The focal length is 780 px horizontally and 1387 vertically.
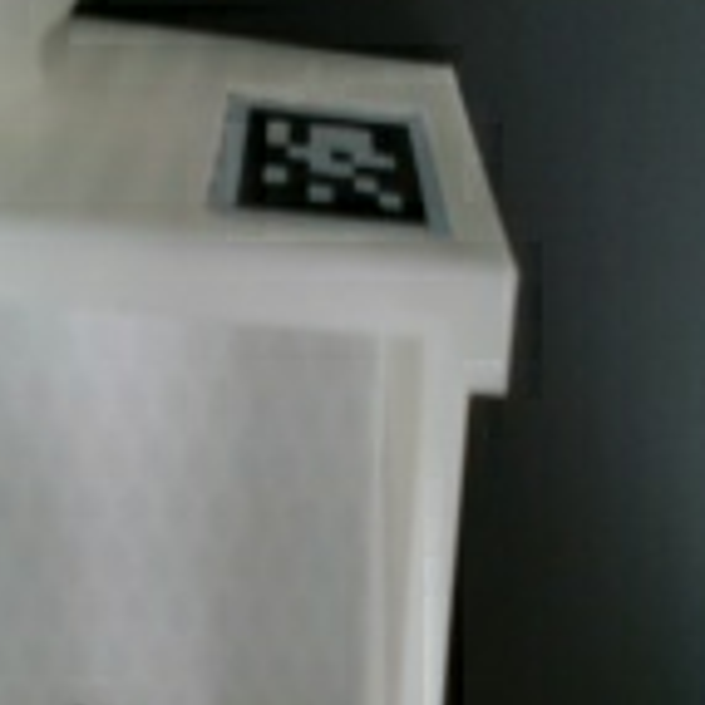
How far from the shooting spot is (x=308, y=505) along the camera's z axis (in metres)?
0.130

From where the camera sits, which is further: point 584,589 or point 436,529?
point 584,589

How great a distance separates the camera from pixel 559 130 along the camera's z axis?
0.118 m

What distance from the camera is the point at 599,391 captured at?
12.9 cm

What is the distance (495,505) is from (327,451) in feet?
0.098

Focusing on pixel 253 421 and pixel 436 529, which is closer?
pixel 436 529

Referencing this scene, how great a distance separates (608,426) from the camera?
13.0 centimetres

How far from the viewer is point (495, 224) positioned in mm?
81

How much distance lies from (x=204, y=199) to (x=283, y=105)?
0.022 m

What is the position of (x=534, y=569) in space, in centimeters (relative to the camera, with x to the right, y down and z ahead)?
(3.3, 2.2, 13.7)

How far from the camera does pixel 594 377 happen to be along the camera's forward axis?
12.8cm

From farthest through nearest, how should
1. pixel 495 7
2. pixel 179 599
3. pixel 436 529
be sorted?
pixel 179 599, pixel 495 7, pixel 436 529

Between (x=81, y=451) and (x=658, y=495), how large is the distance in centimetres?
9.7

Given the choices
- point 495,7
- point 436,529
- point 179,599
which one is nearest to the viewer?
point 436,529

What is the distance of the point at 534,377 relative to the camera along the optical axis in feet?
0.419

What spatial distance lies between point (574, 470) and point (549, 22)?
1.73 inches

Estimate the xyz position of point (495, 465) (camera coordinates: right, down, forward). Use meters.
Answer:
(0.024, 0.011, 0.131)

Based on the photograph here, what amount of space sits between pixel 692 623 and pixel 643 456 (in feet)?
0.079

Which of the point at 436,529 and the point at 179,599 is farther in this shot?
the point at 179,599

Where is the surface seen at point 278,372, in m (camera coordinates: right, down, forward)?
(-0.012, 0.002, 0.124)

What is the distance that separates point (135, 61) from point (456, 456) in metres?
0.053

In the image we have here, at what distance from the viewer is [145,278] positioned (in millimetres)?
74

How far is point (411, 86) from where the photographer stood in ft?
0.357
